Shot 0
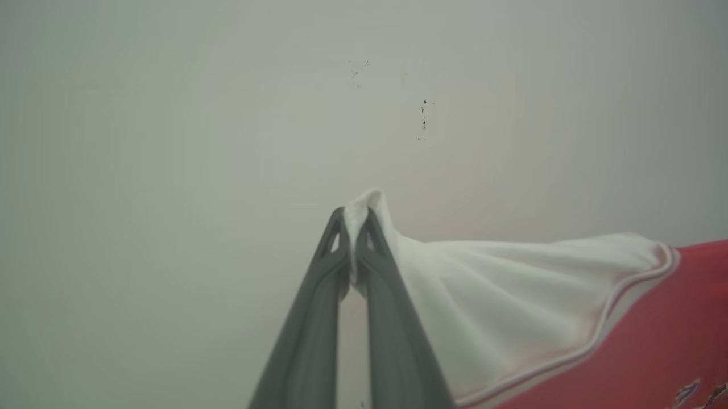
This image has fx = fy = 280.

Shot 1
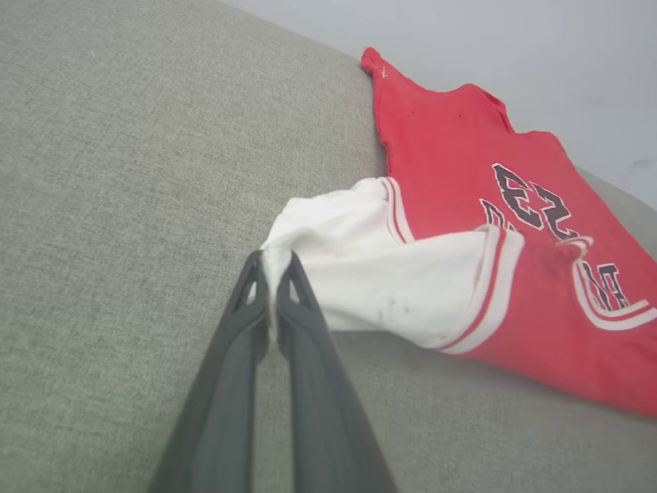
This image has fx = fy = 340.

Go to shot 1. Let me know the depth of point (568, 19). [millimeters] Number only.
559
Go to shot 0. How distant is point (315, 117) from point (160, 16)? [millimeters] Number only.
245
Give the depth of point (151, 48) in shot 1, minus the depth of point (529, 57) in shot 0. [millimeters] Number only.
-138
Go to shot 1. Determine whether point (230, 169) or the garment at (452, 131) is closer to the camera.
point (230, 169)
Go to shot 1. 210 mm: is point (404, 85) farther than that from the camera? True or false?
true
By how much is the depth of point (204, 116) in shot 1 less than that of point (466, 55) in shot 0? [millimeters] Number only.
159
